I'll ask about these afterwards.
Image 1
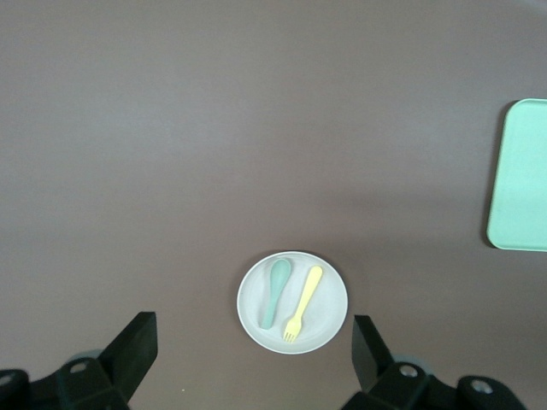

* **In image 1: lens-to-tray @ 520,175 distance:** 0.588 metres
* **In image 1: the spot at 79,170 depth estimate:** 0.578 metres
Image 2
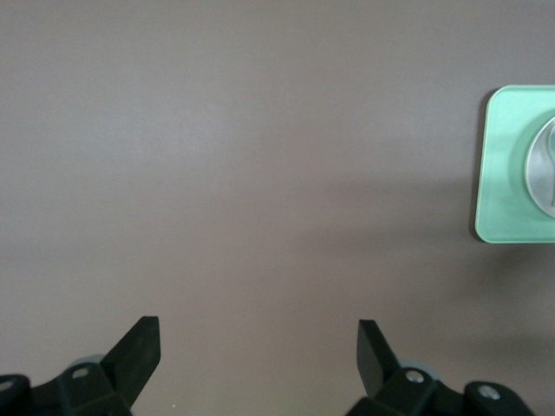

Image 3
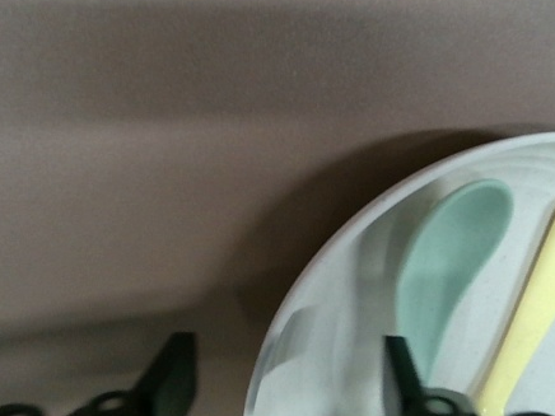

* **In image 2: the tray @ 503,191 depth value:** 0.583 metres
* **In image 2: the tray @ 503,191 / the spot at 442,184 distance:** 0.110 metres
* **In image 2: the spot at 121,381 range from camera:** 0.117 metres
